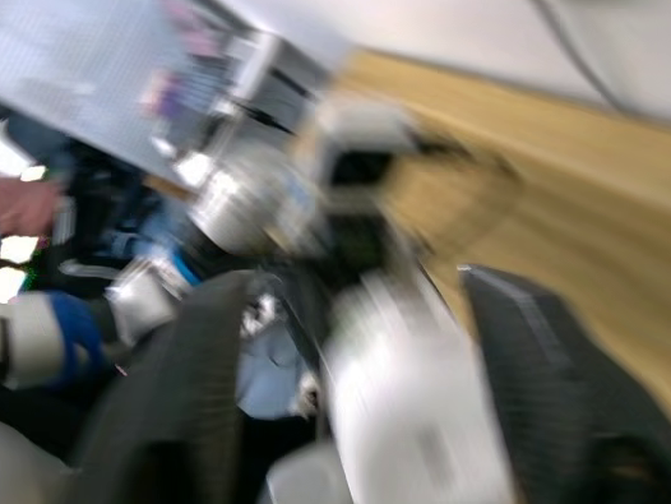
1. What's the depth to the surface at <597, 222> (mm)?
371 millimeters
2. How far is the surface at <542, 243> from me, looking through this camera (mm)?
394 millimeters
3. Give me the depth of the surface at <592, 7>. (Unit: mm)
293 millimeters
4. Which of the surface at <115, 292> or the surface at <241, 315> is the shorter distance from the camera?
the surface at <241, 315>
5. What is the depth value of the surface at <578, 112> (mm)?
410 millimeters
6. depth from camera for the surface at <380, 440>
(Unit: mm)
121 millimeters
